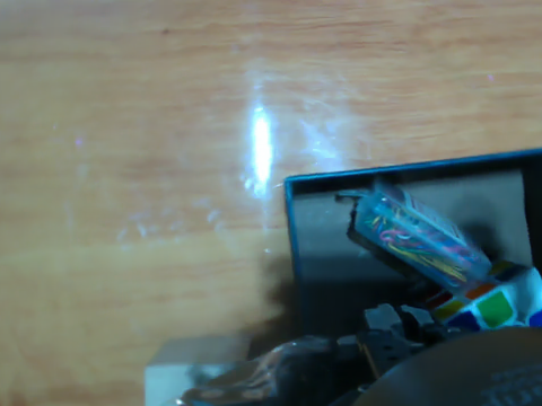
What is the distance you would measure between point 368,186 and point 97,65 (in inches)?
6.82

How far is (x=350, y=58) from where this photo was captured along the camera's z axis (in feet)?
1.001

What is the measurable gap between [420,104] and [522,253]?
10.9cm

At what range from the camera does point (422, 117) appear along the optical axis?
0.304 meters

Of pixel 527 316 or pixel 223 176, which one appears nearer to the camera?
pixel 527 316

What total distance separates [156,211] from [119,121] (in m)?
0.057

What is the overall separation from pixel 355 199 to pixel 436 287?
0.229ft

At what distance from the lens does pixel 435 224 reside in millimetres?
251

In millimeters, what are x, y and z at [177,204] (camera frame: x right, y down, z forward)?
(-55, 1, 308)

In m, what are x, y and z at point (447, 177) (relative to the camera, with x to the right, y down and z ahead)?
(0.106, -0.015, 0.300)

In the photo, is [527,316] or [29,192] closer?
[527,316]

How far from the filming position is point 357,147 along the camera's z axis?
30.5 centimetres

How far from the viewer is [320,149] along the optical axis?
1.003 feet

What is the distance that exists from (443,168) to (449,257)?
0.068m

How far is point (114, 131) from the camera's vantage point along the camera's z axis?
0.309 meters

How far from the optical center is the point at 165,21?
0.308 m

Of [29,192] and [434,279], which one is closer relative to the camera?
[434,279]

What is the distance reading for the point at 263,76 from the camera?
0.307 m

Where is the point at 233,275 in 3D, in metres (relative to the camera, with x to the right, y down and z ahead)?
(-0.022, 0.044, 0.307)

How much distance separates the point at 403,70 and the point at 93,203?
0.201m

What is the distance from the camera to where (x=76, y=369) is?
30.9 centimetres
